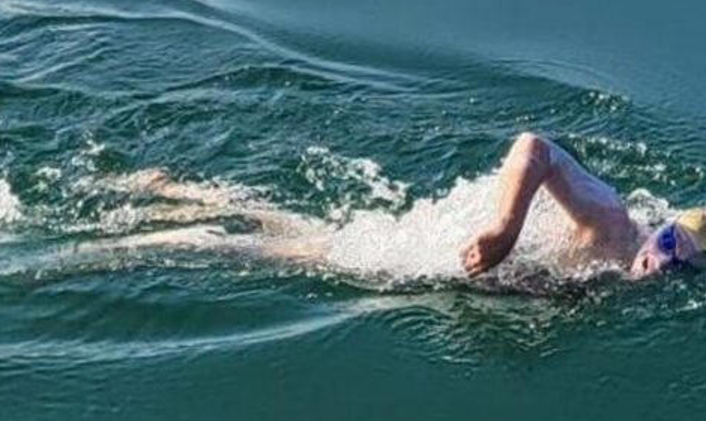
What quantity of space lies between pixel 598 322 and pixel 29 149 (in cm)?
406

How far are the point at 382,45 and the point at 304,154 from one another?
228 cm

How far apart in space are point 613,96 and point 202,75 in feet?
10.1

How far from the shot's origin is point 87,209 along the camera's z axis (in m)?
9.84

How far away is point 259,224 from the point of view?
31.8ft

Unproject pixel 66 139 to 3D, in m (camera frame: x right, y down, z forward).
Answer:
(-1.95, -0.49, 10.77)

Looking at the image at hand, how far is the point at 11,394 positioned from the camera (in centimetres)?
820

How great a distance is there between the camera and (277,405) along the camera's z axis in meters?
8.23

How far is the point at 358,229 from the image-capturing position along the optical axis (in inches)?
378

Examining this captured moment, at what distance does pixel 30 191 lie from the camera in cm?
1003

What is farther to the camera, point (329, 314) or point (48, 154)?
point (48, 154)

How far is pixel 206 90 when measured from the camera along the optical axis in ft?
37.9

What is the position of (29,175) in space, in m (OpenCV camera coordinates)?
(-2.09, -0.23, 10.21)

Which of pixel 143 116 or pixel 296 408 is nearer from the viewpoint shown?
pixel 296 408

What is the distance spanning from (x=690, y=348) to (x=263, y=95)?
13.7 feet

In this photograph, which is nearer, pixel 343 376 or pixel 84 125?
pixel 343 376

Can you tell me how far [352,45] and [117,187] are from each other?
3.21 meters

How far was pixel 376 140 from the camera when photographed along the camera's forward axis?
35.9ft

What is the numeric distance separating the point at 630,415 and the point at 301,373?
68.7 inches

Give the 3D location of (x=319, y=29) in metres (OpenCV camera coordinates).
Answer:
(-0.28, -1.48, 12.93)

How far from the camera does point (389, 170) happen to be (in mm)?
10554
